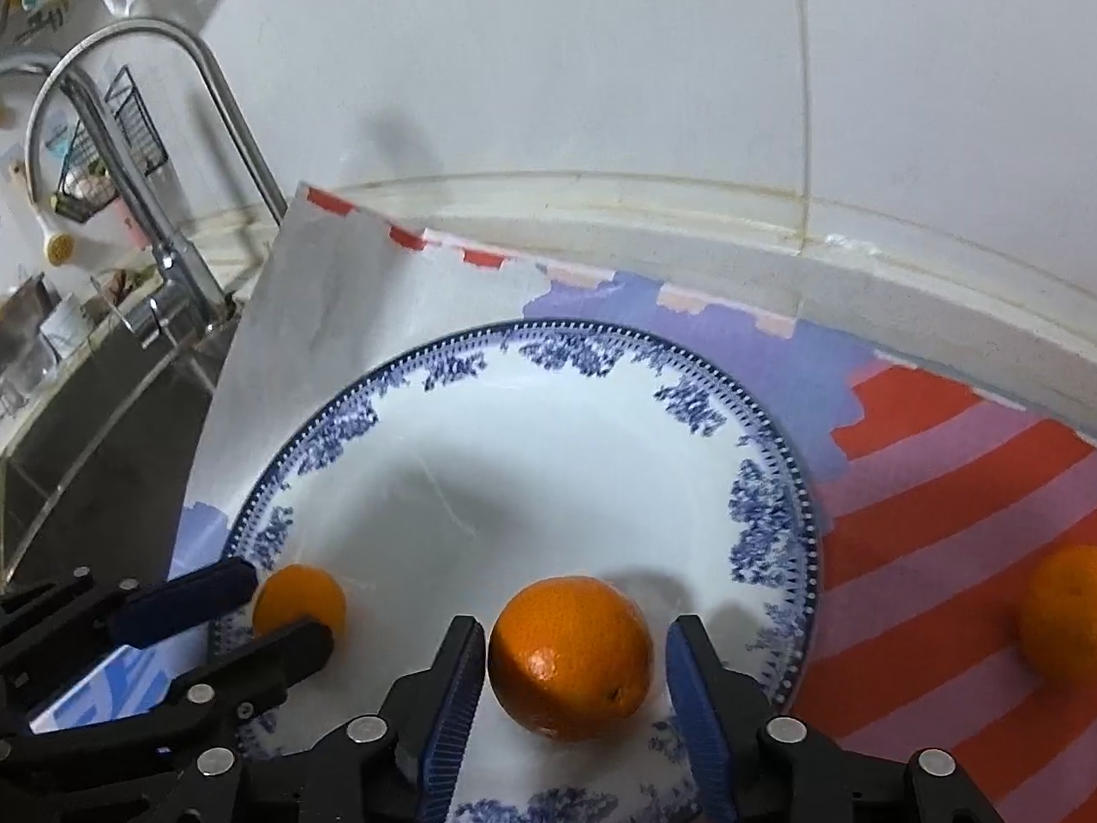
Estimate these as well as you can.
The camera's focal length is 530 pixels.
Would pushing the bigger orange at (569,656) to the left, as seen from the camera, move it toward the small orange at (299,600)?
yes
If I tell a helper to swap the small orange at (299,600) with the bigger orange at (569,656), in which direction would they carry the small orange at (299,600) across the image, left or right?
right
